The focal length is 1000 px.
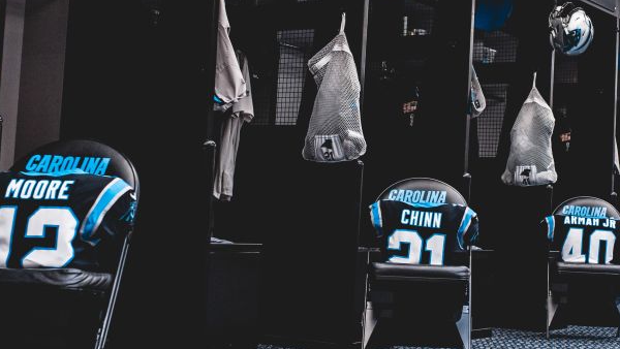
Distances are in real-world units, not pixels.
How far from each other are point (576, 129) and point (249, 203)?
2891mm

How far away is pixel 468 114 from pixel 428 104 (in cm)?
24

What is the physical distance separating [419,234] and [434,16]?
203 cm

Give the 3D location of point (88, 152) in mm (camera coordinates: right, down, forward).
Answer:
(-649, -67, 2965)

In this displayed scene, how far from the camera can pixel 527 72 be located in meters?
6.10

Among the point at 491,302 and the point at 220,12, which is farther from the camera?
the point at 491,302

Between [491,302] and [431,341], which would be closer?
[431,341]

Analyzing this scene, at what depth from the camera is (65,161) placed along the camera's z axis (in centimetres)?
295

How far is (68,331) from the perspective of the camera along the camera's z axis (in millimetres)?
2810

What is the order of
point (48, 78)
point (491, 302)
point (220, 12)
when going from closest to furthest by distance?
point (220, 12) → point (48, 78) → point (491, 302)

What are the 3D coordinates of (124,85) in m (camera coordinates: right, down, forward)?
(-0.75, -0.36, 4.07)

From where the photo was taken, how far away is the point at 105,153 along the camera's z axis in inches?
117

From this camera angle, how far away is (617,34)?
6840 millimetres

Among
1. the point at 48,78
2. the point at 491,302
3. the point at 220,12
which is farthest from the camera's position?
the point at 491,302

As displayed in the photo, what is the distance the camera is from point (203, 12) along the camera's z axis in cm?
387

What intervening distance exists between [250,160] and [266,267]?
527 millimetres

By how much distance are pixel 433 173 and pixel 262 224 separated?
98 centimetres

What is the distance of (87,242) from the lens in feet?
9.29

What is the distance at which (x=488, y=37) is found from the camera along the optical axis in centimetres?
637

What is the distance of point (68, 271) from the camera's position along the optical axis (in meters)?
2.70

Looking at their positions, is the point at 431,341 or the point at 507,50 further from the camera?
the point at 507,50

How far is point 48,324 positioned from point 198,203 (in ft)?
3.66

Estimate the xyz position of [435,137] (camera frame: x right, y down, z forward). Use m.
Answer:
(0.66, -0.19, 5.18)
